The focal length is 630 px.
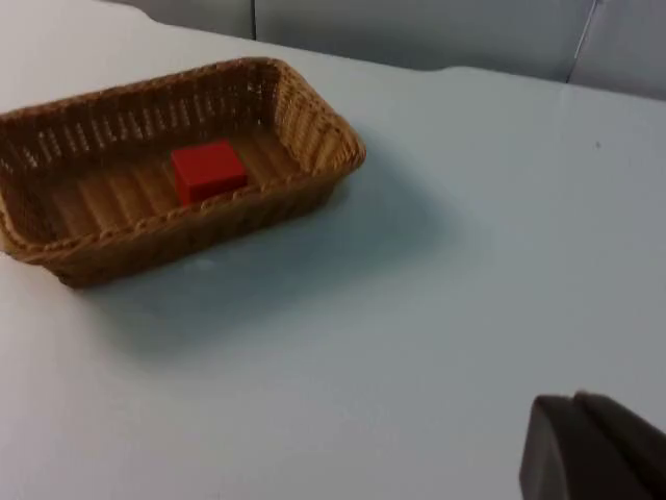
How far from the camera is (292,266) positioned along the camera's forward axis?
20.74 inches

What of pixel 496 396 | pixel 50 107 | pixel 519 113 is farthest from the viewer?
pixel 519 113

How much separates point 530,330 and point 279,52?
46.5 centimetres

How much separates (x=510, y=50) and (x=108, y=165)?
51.9 centimetres

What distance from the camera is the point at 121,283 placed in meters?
0.51

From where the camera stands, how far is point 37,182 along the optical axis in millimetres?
574

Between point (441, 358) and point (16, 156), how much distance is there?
0.41 metres

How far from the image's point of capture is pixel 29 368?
448 millimetres

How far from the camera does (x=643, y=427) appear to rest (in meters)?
0.10

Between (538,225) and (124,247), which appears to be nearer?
(124,247)

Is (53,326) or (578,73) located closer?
(53,326)

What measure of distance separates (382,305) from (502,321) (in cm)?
9.4

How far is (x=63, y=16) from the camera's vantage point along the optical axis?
796mm

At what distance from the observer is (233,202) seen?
0.49 m

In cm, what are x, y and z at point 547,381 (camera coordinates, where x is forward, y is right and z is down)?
(46.2, 15.6, 8.2)

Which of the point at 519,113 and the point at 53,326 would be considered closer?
the point at 53,326

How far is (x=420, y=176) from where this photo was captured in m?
0.62

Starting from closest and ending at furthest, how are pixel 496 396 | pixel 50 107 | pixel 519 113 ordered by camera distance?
pixel 496 396 → pixel 50 107 → pixel 519 113

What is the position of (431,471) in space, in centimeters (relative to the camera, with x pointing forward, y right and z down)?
(41.0, 6.4, 13.1)

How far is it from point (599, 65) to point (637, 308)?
1.360 ft

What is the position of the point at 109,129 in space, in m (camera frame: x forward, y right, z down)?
(0.598, -0.208, -0.130)

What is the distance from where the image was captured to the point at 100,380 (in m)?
0.44

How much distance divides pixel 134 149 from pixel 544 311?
0.40m
